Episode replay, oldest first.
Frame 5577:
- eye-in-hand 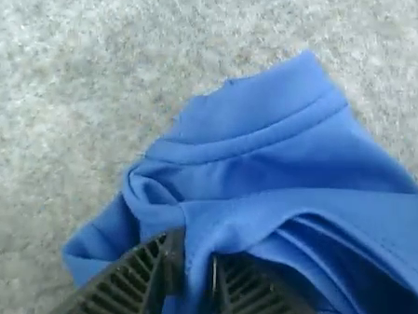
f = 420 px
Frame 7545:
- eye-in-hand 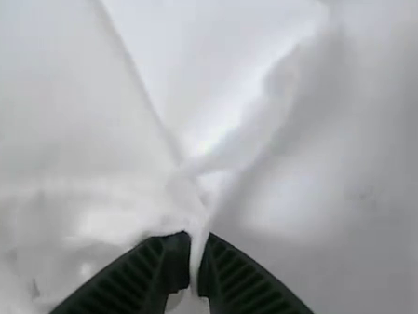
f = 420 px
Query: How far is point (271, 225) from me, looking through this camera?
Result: Approximately 129 millimetres.
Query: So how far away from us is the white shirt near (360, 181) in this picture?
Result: Approximately 127 millimetres.
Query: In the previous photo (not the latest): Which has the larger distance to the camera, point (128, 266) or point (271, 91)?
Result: Point (271, 91).
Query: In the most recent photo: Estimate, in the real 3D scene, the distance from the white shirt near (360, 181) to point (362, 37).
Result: Approximately 42 millimetres.
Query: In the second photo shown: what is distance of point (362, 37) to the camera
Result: Approximately 117 millimetres.
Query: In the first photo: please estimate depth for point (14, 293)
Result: Approximately 158 millimetres.
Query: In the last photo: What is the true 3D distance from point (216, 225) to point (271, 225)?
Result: Approximately 17 millimetres.
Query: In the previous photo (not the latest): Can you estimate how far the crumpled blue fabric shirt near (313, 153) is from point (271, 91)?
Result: Approximately 25 millimetres.
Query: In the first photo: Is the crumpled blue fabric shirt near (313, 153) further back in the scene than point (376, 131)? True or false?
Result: False.
